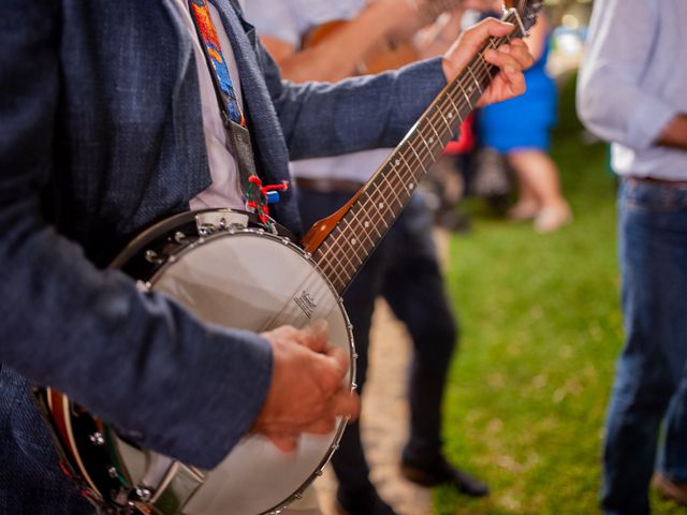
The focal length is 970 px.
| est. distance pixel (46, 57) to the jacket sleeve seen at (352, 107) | 44.3 cm. |
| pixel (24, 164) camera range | 94.0 cm. |
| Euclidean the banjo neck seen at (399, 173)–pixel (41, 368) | 50.0 cm. |
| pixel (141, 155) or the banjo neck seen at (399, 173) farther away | The banjo neck seen at (399, 173). |
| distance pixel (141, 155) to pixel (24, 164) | 13.8 cm. |
